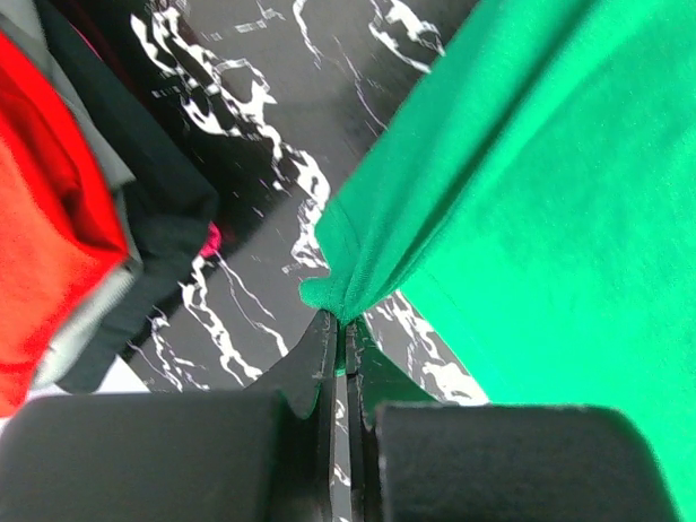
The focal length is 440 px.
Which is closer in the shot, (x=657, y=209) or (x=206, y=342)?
(x=657, y=209)

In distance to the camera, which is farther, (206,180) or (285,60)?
(206,180)

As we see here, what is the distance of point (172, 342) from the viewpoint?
0.336 metres

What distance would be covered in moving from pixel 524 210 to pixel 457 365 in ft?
0.325

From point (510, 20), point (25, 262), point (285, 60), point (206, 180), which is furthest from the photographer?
point (206, 180)

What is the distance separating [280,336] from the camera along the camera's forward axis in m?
0.295

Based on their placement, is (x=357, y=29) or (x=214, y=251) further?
(x=214, y=251)

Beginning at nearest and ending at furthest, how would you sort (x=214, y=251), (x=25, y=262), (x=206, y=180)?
(x=25, y=262)
(x=206, y=180)
(x=214, y=251)

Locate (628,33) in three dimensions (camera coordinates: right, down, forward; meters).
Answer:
(0.109, -0.088, 0.170)

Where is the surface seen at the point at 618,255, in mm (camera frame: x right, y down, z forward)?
(125, -2, 201)

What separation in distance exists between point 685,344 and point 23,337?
1.073ft

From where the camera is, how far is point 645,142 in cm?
18.2

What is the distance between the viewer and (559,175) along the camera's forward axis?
197mm

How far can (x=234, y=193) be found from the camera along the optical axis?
10.53 inches

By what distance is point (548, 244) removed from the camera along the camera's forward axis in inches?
8.23

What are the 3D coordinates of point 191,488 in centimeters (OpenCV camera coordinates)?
(-1.1, 1.6, 3.1)

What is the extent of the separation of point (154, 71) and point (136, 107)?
0.028 m

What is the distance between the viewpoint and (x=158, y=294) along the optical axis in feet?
0.854

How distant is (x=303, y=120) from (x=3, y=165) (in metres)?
0.137

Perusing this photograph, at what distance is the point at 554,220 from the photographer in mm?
204

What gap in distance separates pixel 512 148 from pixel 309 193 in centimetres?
11.0

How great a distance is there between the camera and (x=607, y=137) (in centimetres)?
18.6

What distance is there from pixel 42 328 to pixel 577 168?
26.7 centimetres
